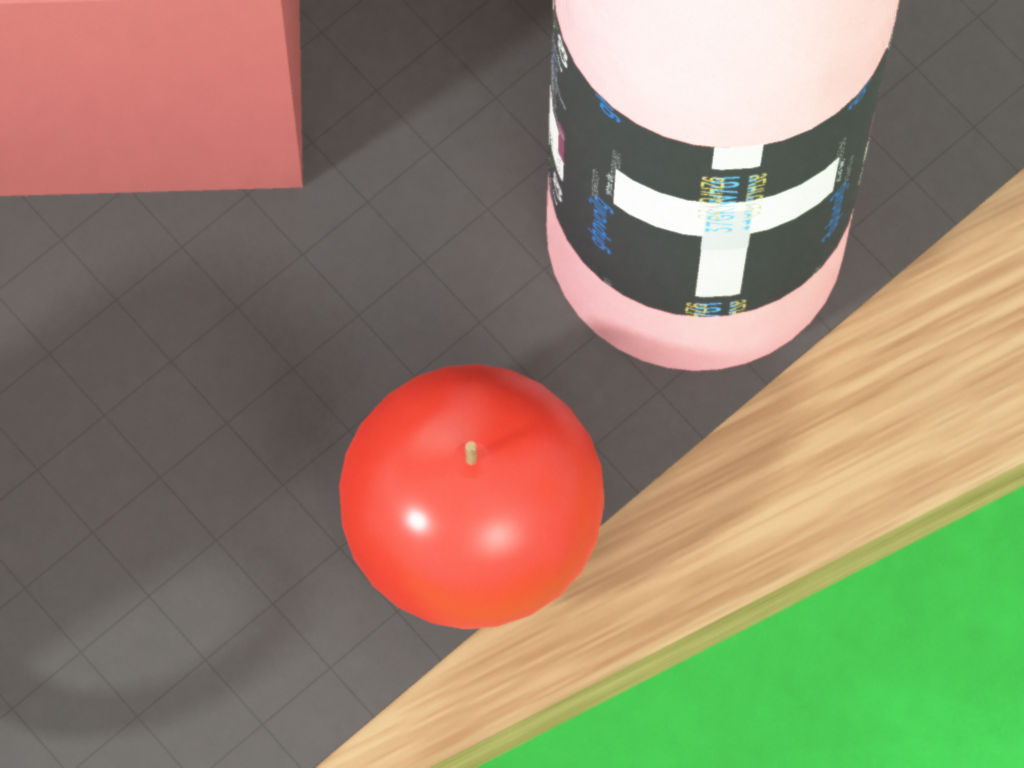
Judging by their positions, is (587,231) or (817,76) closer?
(817,76)

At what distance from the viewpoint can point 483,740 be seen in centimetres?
105.3

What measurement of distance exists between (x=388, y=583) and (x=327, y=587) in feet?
0.134

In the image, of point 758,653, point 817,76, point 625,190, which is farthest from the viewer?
point 758,653

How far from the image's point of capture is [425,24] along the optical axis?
1.109 metres

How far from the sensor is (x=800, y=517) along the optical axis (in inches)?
42.06

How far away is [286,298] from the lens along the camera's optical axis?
1.085 meters

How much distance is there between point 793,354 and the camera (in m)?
1.081

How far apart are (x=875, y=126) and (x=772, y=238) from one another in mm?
113

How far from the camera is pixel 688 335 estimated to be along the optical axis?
41.53 inches

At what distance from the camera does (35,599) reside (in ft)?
3.475

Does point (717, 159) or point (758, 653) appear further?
point (758, 653)

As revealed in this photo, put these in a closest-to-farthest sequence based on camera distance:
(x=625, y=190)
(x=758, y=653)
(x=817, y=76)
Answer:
1. (x=817, y=76)
2. (x=625, y=190)
3. (x=758, y=653)

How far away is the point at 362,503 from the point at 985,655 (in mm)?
707

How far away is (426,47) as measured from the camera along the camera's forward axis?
110.7cm

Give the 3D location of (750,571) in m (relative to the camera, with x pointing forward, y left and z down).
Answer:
(1.064, -0.059, 0.047)

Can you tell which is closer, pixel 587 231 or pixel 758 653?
pixel 587 231

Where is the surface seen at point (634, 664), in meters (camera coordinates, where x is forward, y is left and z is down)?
(1.061, -0.030, 0.069)

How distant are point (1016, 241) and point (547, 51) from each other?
130 mm

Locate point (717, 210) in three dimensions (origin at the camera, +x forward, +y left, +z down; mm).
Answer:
(973, -47, -39)

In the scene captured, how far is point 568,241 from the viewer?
3.434 feet

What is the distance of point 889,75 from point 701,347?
97 mm
